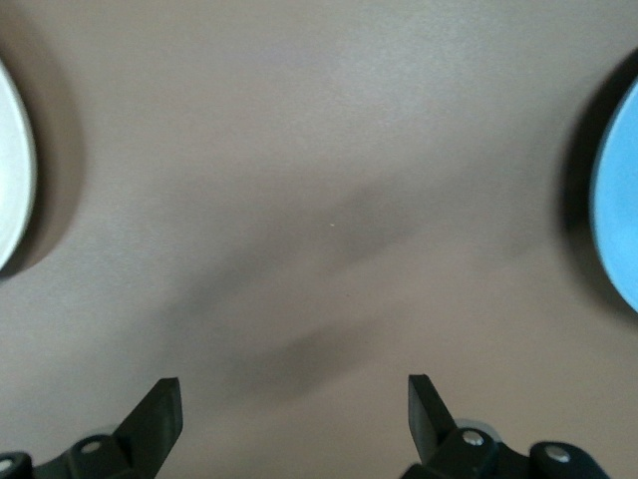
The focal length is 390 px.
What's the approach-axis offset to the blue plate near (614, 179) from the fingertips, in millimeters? approximately 58 millimeters
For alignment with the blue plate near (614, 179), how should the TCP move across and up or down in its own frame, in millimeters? 175 millimeters right, 88 millimeters up
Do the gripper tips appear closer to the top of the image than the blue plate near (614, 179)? no
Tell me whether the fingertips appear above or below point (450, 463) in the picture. above
